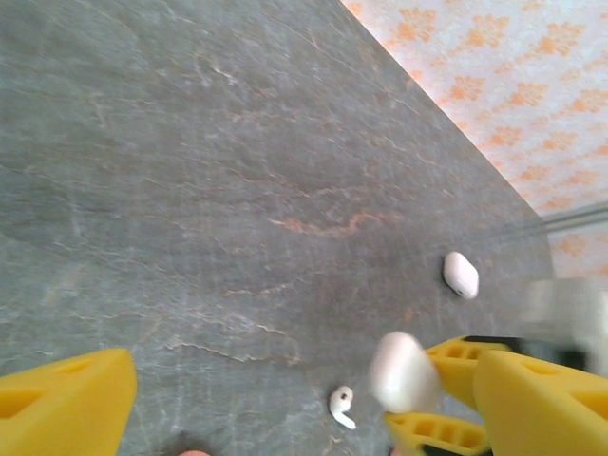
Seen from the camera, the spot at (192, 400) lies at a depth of 8.3 in.
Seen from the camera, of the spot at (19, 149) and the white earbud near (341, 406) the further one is the white earbud near (341, 406).
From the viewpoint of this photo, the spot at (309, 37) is 14.9 in away.
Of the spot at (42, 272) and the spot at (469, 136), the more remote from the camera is the spot at (469, 136).
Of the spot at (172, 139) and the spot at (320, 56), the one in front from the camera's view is the spot at (172, 139).
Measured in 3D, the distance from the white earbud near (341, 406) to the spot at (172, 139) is 8.8 in.
